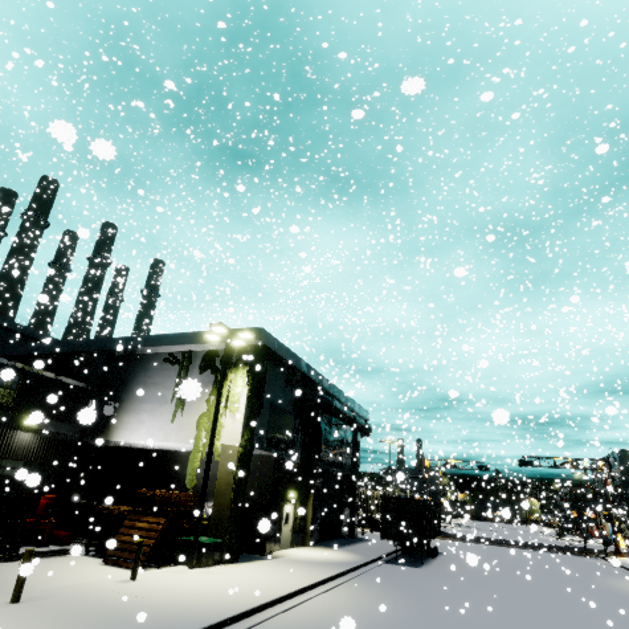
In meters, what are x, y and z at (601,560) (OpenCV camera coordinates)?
(25.24, 21.97, 37.32)

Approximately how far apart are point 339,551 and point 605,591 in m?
14.0

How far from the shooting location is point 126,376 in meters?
24.5

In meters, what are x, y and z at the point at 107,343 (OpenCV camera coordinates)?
(-12.22, 1.89, 24.70)

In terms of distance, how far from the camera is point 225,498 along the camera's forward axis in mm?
18791

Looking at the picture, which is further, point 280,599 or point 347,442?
point 347,442

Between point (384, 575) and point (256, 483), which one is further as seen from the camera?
point (256, 483)

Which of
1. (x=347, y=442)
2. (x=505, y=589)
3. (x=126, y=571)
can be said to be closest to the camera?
(x=126, y=571)

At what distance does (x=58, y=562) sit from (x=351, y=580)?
469 inches

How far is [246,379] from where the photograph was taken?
2089 centimetres

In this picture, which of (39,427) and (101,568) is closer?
(101,568)

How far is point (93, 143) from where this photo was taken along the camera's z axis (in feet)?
6.25

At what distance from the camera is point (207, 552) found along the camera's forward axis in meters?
16.9

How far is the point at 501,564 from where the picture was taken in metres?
28.7

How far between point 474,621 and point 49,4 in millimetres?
17913

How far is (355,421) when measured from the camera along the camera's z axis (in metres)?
33.3

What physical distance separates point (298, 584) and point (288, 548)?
1040cm

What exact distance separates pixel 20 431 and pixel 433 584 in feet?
67.2

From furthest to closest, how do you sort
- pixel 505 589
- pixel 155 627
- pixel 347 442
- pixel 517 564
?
pixel 347 442, pixel 517 564, pixel 505 589, pixel 155 627

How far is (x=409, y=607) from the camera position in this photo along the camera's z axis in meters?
14.6

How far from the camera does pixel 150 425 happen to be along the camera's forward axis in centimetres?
2247

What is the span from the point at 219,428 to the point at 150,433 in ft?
14.3

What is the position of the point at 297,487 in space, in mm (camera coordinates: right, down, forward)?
(-1136, 11068, 26317)
